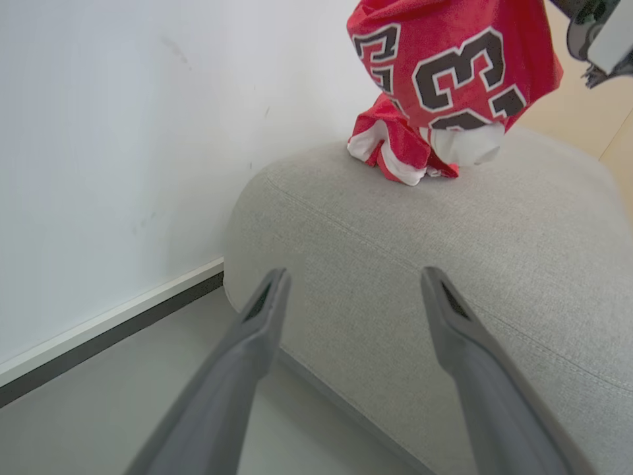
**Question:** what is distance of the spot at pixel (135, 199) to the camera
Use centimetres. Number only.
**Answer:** 47.1

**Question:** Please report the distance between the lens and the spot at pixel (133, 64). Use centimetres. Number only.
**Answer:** 38.8

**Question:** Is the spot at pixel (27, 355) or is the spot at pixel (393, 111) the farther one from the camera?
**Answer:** spot at pixel (27, 355)

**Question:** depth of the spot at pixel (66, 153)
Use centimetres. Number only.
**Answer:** 38.1

